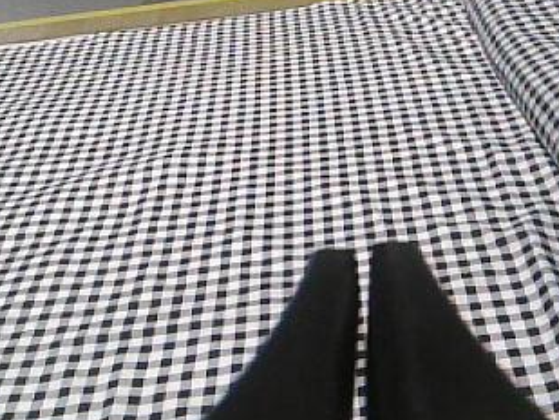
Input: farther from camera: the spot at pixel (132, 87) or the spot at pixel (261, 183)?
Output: the spot at pixel (132, 87)
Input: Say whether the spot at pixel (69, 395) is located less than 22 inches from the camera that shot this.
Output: no
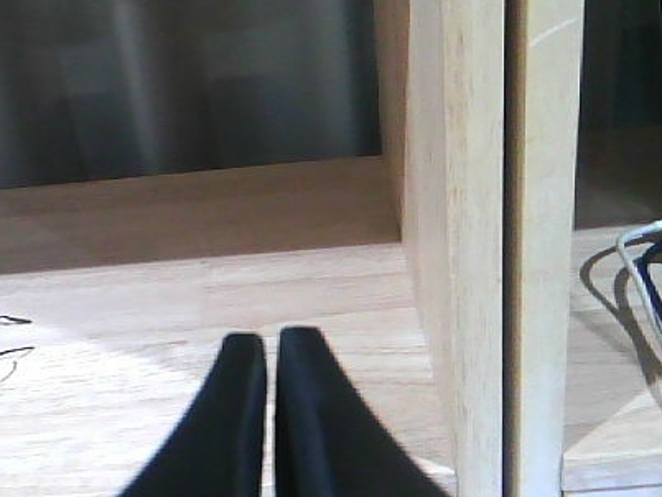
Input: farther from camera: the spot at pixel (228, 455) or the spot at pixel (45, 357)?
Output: the spot at pixel (45, 357)
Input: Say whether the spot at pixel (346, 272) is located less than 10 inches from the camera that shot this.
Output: no
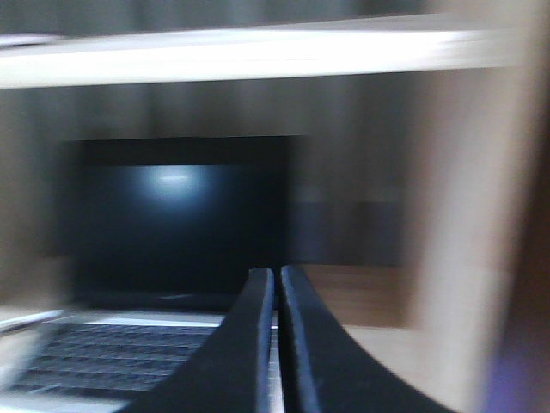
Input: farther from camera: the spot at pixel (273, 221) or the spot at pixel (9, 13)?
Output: the spot at pixel (9, 13)
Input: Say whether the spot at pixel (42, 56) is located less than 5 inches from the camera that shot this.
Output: no
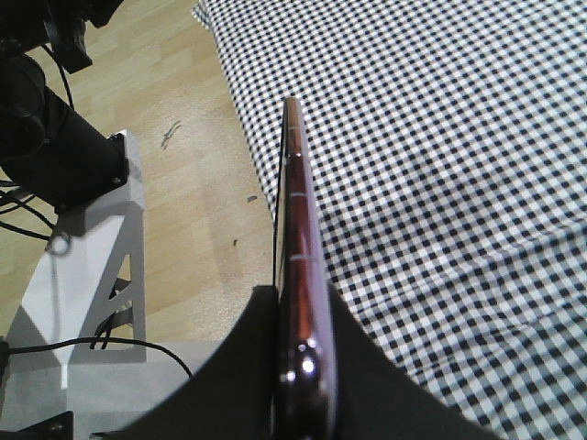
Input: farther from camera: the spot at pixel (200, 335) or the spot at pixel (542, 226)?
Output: the spot at pixel (200, 335)
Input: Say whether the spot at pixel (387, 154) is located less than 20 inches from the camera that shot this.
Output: no
